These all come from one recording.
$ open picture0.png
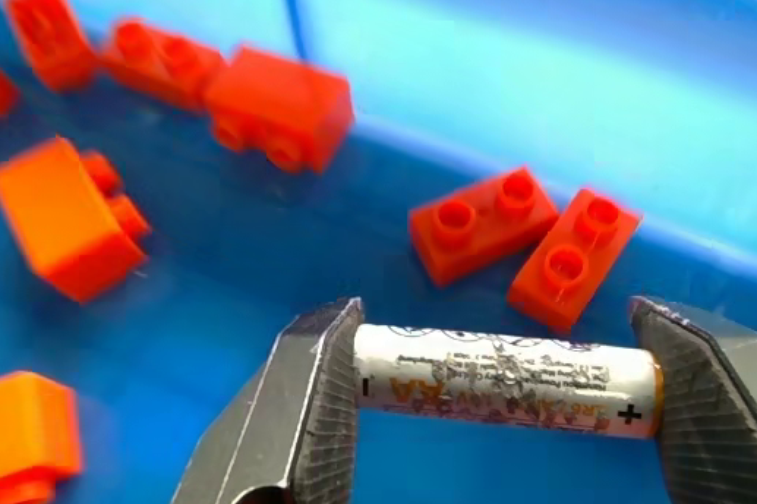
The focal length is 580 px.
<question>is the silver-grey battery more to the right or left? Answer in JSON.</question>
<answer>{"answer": "right"}</answer>
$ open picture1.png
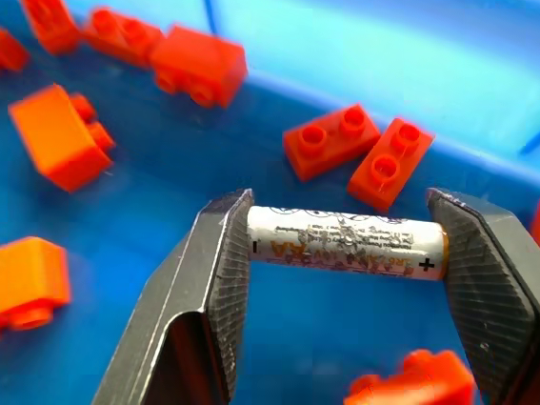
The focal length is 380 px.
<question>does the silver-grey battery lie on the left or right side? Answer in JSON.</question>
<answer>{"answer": "right"}</answer>
